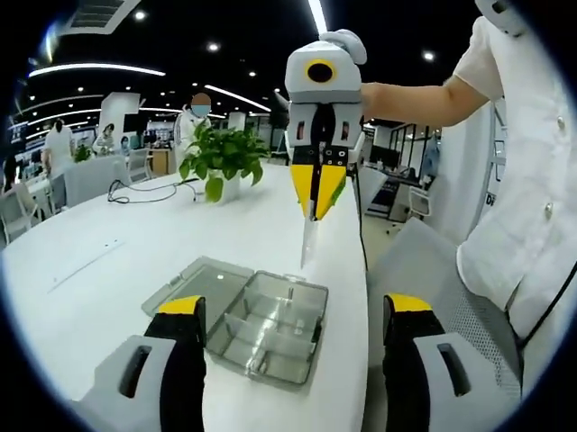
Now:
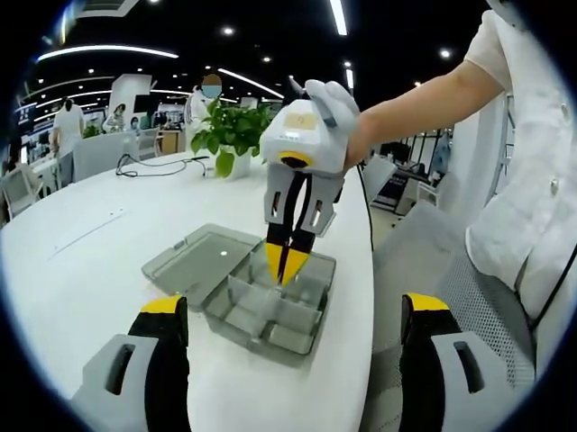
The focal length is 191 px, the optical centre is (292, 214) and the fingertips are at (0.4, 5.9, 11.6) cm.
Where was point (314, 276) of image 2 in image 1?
[307, 305]
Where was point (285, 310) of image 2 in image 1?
[281, 340]
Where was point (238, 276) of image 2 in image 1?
[233, 313]
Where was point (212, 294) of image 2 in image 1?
[210, 332]
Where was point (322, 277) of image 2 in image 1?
[315, 306]
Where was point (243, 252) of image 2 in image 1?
[238, 286]
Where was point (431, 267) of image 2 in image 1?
[423, 285]
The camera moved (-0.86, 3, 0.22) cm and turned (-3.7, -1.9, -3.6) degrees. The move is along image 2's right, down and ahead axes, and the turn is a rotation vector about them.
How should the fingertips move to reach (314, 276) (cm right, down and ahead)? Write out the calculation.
Match in image 1: (307, 305)
Lens distortion: too large to triangulate
Depth ≈ 28.2 cm
Right of the camera ≈ 3.3 cm
Down from the camera ≈ 9.6 cm
From the fingertips = (right, down, depth) - fingertips = (3.3, 9.6, 28.2) - (0.4, 5.9, 11.6) = (2.9, 3.7, 16.6) cm
Would closing now pinch that exact spot? no
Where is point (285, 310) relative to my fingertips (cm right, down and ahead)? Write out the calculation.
Match in image 1: (281, 340)
Lens distortion: too large to triangulate
Depth ≈ 19.3 cm
Right of the camera ≈ -0.8 cm
Down from the camera ≈ 10.7 cm
From the fingertips = (right, down, depth) - fingertips = (-0.8, 10.7, 19.3) - (0.4, 5.9, 11.6) = (-1.2, 4.8, 7.7) cm
Would closing now pinch that exact spot? no
